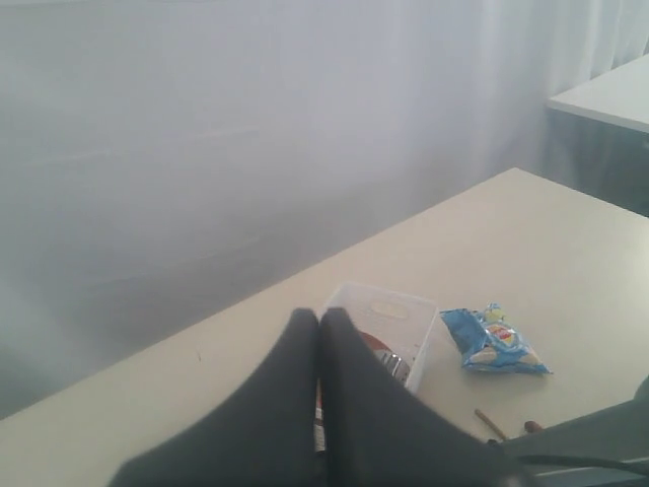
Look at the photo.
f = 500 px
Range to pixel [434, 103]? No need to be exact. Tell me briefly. Close to 48 in.
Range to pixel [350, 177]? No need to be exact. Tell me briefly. Close to 47 in.
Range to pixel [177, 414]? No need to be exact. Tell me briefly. Close to 26 in.
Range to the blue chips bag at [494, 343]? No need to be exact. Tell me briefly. Close to 26 in.
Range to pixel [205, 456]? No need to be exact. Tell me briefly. Close to 2 in.
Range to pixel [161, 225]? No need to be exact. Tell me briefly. Close to 38 in.
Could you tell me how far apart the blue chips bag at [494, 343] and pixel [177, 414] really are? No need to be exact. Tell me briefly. About 17 in, straight-line.
